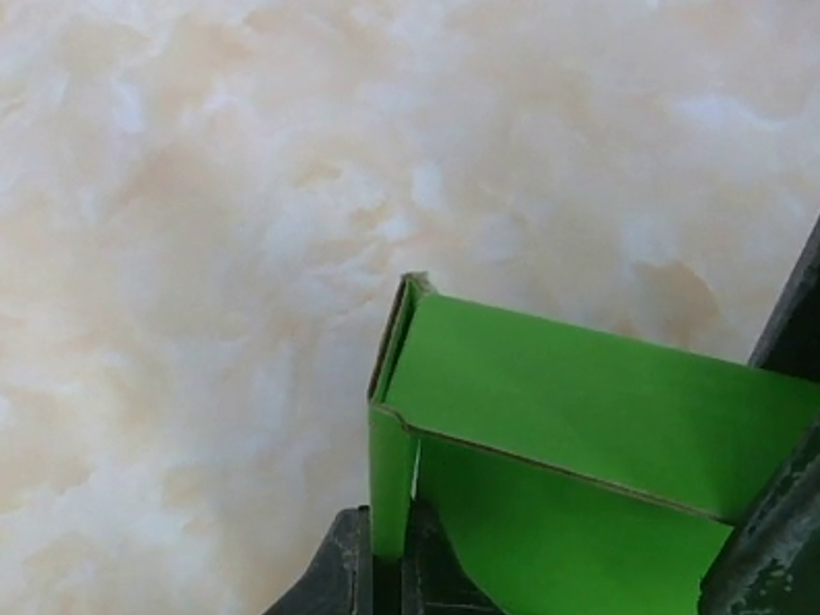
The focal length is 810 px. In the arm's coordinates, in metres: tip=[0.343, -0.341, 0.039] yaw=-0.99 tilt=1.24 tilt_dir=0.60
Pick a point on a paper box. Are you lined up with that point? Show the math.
Paper box: pixel (584, 402)
Going straight down, the gripper lands at: (392, 527)
Error right in the image ≈ 0.027 m
Error up in the image ≈ 0.001 m
Image right, in the arm's axes = (cos(yaw), sin(yaw)) = (cos(-0.99), sin(-0.99)) = (0.549, -0.836)
Image up, in the arm's axes = (-sin(yaw), cos(yaw)) = (0.836, 0.549)
Move = error right × image right + error up × image up = 0.027 × (0.549, -0.836) + 0.001 × (0.836, 0.549) = (0.016, -0.022) m
Target = tip + move = (0.343, -0.341) + (0.016, -0.022) = (0.359, -0.363) m
Length of the move = √(0.016² + (-0.022)²) = 0.027 m
Lined up (within 0.02 m)? 0.027 ≥ 0.02, so no
